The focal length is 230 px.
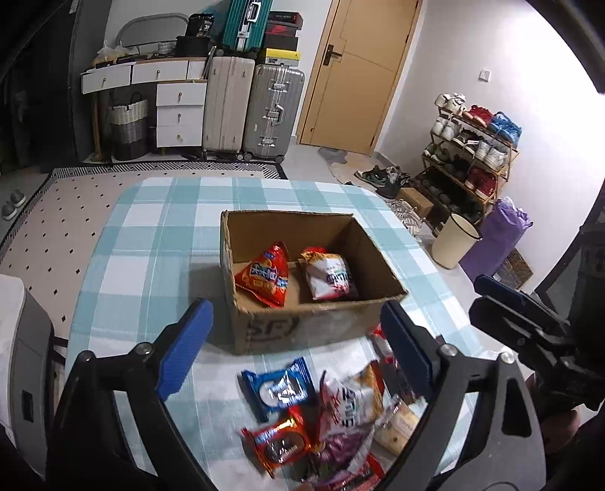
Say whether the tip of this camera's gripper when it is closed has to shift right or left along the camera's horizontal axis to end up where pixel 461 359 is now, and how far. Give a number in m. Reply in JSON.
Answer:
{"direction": "right", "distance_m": 0.060}

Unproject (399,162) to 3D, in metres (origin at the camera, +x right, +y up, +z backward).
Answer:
(1.094, 0.783, -2.209)

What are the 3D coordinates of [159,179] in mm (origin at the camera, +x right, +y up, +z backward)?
(-337, 140, -487)

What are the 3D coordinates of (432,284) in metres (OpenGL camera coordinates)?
(0.293, -0.103, -0.433)

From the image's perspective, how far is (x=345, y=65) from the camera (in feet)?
5.700

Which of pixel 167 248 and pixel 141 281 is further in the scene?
pixel 167 248

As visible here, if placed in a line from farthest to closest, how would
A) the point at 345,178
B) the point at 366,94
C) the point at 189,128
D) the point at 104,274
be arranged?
the point at 366,94 > the point at 345,178 > the point at 189,128 > the point at 104,274

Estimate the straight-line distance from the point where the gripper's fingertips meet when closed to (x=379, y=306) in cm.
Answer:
15.3

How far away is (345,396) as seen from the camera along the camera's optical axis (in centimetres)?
19.5

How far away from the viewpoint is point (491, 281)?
6.15 inches

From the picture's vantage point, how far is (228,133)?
1.494 metres

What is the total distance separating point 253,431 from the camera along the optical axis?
0.184 m

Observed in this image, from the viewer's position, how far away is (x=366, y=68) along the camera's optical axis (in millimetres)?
1783

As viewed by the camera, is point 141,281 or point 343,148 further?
point 343,148

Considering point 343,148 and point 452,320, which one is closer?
point 452,320

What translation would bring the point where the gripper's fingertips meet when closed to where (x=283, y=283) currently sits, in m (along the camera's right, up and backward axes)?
(-0.018, -0.030, -0.186)

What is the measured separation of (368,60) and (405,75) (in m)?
0.516

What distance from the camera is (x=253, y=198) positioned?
510mm

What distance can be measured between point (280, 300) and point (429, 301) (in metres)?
0.302

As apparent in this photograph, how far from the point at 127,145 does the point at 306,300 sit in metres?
1.744

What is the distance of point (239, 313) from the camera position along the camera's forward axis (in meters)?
0.191

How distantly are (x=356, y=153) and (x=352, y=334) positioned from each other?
2.474 m

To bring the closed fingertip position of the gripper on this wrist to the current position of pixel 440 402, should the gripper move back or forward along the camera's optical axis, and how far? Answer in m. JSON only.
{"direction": "back", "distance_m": 0.086}

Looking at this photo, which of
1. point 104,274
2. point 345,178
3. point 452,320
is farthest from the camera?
point 345,178

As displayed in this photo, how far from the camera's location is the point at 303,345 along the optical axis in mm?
265

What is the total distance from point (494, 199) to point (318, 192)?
139.8 centimetres

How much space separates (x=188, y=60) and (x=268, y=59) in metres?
0.560
